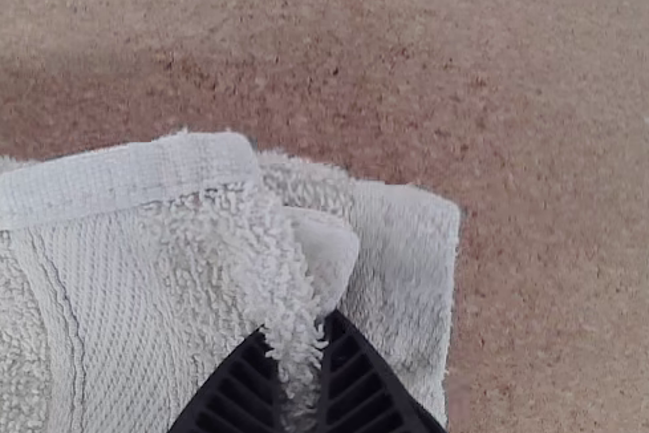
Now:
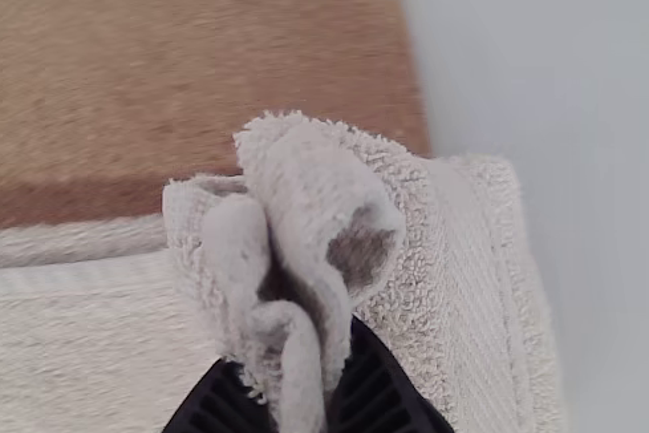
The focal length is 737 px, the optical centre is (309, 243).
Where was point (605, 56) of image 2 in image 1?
out of view
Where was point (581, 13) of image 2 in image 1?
out of view
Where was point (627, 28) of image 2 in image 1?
out of view
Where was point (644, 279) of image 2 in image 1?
out of view
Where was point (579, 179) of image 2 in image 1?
out of view
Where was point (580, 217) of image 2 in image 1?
out of view
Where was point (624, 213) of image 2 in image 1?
out of view
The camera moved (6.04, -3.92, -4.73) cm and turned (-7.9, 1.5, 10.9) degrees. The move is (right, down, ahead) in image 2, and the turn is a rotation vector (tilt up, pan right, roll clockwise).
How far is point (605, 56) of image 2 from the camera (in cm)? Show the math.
In image 1: out of view, so can't triangulate
Depth ≈ 22.9 cm
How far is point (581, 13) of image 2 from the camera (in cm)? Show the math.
In image 1: out of view, so can't triangulate
Depth ≈ 23.0 cm
